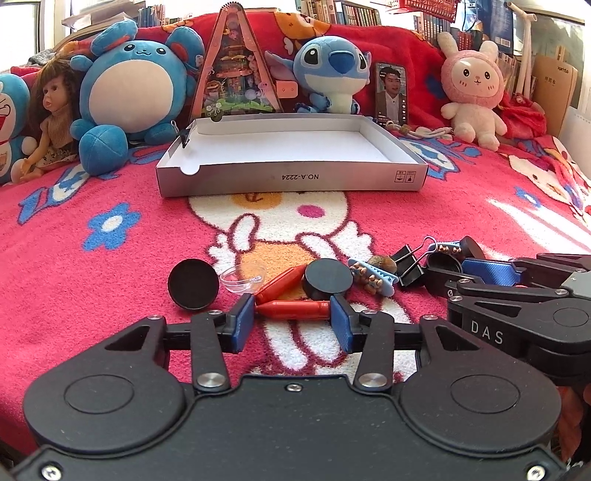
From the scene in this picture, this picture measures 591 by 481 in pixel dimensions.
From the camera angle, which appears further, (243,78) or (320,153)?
(243,78)

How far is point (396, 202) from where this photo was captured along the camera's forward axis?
0.28m

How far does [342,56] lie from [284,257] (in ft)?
1.28

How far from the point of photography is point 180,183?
0.853ft

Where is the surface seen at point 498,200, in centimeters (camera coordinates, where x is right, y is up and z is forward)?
(28.3, 4.4, 30.3)

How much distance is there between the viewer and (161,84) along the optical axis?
365 mm

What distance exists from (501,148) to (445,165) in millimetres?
299

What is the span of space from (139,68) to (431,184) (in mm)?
472

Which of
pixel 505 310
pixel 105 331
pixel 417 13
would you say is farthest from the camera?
pixel 417 13

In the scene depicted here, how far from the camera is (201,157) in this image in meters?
0.36

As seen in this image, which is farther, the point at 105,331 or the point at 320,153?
the point at 320,153

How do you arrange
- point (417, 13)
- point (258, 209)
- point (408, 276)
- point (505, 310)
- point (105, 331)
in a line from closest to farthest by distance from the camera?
1. point (505, 310)
2. point (105, 331)
3. point (408, 276)
4. point (258, 209)
5. point (417, 13)

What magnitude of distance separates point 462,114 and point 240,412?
69.6 cm

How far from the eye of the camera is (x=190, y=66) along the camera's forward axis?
1.344 ft

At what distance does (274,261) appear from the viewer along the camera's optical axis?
204 millimetres

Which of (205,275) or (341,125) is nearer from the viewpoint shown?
(205,275)

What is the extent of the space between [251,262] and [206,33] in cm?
48.7

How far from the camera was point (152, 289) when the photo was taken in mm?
175

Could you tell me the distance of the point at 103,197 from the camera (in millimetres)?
270

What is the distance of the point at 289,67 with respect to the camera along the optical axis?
0.46 m

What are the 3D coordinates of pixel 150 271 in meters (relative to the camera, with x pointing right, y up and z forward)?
(-0.108, -0.029, 0.188)

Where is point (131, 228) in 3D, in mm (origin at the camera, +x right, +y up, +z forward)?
(-153, 4, 228)

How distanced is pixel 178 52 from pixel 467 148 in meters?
0.59
